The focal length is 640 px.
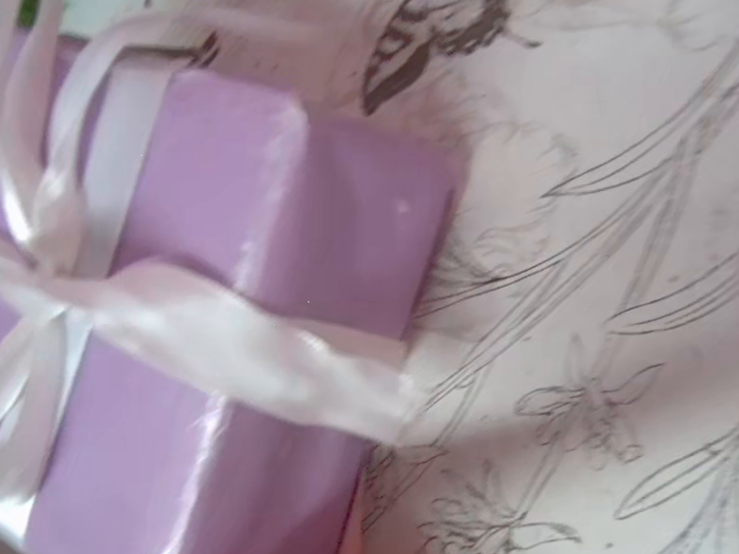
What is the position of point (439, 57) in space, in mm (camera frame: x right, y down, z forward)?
(27, -71, 233)

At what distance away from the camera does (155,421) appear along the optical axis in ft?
0.55

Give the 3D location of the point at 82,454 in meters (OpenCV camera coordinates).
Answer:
(-0.074, 0.045, 0.181)

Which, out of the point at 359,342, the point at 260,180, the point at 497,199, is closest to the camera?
the point at 260,180

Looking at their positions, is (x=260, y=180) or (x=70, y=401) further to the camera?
(x=70, y=401)

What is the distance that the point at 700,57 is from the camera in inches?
7.33

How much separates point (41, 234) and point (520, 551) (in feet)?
0.53

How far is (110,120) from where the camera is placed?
0.19 metres

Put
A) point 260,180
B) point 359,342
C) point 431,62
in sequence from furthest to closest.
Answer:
point 431,62, point 359,342, point 260,180

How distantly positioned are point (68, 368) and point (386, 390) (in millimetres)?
85

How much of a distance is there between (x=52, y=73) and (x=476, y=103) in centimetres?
12.6

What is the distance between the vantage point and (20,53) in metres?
0.19

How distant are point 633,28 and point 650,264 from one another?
0.230 ft

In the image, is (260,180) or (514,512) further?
(514,512)

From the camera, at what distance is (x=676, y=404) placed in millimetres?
176

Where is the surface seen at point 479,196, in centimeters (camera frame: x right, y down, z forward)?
(3.9, -2.5, 21.7)

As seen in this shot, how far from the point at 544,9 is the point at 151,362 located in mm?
159

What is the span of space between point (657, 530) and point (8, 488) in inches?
7.24

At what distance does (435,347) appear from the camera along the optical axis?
21.8 cm

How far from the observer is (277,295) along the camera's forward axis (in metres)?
0.16

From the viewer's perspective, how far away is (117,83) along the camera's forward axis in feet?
0.61

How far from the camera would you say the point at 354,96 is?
24.9 cm

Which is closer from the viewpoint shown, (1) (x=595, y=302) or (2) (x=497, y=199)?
(1) (x=595, y=302)
